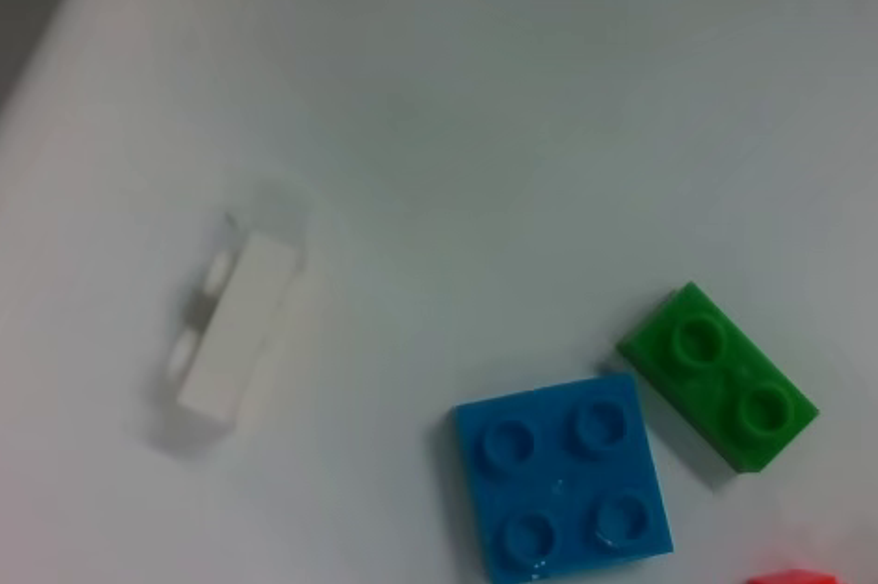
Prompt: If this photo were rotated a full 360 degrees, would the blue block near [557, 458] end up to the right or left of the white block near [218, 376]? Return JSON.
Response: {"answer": "right"}

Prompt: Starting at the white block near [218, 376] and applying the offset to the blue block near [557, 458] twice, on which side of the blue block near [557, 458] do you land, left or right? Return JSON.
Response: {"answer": "right"}

